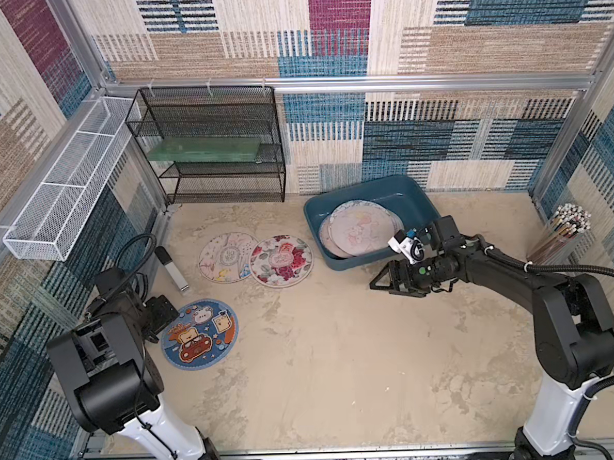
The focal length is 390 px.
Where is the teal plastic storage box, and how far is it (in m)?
(418, 211), 1.172 m
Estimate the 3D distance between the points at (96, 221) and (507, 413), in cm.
102.7
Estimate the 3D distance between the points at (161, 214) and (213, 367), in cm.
58.9
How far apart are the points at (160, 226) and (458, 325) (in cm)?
92.3
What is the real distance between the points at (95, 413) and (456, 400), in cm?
68.3
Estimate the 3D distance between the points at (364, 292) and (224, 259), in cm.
39.5
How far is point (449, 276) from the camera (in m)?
0.808
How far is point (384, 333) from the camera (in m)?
0.943
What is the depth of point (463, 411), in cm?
83.2
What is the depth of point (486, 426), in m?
0.815
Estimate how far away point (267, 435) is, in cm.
80.4
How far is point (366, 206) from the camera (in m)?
1.163
